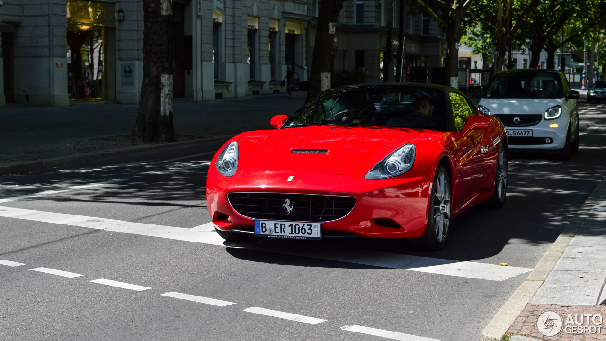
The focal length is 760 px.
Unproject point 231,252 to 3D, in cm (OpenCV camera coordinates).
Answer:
(-60, 68, 632)

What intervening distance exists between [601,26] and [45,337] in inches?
2243

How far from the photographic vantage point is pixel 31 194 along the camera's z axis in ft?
31.3

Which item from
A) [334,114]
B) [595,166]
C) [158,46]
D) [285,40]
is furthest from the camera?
[285,40]

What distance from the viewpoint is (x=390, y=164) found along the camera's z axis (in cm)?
585

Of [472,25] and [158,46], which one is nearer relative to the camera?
[158,46]

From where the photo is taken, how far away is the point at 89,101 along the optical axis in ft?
93.5

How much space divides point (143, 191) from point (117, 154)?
15.6 feet

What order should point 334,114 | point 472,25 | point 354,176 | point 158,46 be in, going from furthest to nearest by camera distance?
1. point 472,25
2. point 158,46
3. point 334,114
4. point 354,176

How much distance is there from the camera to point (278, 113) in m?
25.7

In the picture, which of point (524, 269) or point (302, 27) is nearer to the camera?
point (524, 269)

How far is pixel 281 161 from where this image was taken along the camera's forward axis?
19.6 ft

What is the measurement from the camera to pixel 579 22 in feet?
211

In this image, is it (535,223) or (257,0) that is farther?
(257,0)

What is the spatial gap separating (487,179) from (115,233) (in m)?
3.81

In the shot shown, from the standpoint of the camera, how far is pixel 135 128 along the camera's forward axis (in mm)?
16406

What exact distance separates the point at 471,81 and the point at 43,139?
184 feet

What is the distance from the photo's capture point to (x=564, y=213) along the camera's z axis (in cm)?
828

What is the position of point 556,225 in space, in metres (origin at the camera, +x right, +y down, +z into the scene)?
(2.54, 0.55, 7.62)

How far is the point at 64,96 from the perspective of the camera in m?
26.5

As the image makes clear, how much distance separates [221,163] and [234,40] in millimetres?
31494

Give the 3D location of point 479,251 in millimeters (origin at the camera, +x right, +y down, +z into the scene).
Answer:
(1496, 687, 6418)

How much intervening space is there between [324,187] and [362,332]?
1.56 meters
